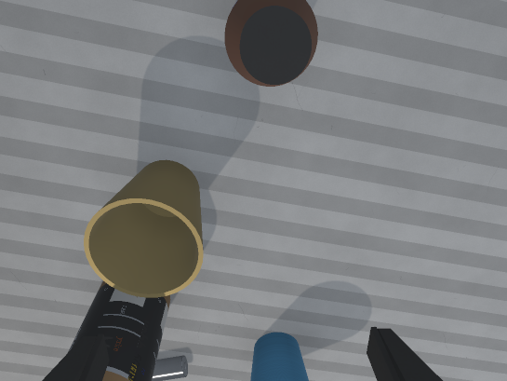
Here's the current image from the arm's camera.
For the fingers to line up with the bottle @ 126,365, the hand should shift 8 cm left.
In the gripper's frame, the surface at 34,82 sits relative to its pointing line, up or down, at 5 cm up.
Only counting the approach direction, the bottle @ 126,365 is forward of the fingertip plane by 11 cm.
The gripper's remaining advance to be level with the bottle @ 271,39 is 9 cm.
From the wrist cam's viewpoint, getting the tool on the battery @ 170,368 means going down.
